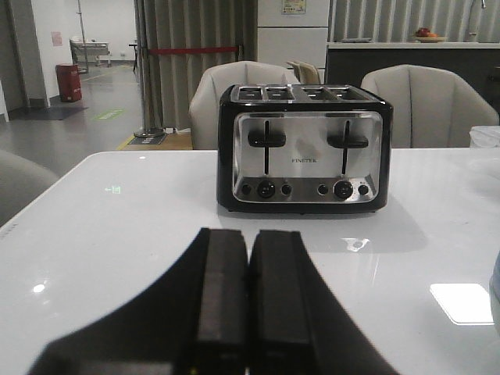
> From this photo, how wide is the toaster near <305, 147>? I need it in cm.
25.1 cm
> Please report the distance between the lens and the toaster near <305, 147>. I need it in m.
Roughly 0.559 m.
